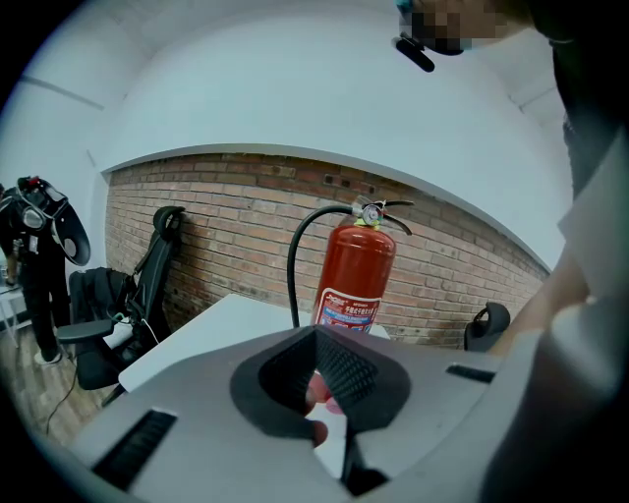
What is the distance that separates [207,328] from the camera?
1.374ft

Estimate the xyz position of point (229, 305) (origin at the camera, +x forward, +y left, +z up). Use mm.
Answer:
(596, 382, -236)

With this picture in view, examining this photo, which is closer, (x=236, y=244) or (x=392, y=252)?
(x=392, y=252)

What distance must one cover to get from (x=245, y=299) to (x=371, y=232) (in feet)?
2.252

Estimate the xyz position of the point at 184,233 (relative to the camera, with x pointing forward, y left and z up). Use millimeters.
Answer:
(688, 744, 111)

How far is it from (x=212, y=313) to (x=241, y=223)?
42.2cm

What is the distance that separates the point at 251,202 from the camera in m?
0.652

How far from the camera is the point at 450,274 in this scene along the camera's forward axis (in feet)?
2.125

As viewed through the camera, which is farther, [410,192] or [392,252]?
[410,192]

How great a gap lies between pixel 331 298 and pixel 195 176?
3.115 ft

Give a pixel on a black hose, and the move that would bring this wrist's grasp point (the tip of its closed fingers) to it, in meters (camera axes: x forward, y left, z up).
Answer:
(292,276), offset (0.154, 0.048, 0.010)

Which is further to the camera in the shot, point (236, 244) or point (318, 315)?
point (236, 244)

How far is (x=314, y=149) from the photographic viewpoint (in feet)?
1.559

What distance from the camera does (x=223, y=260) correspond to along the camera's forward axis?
2.273 feet

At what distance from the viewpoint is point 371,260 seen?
22.4cm

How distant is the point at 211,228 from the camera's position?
676mm

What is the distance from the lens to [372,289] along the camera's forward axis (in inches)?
9.07

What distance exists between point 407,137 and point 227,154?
2.725 feet
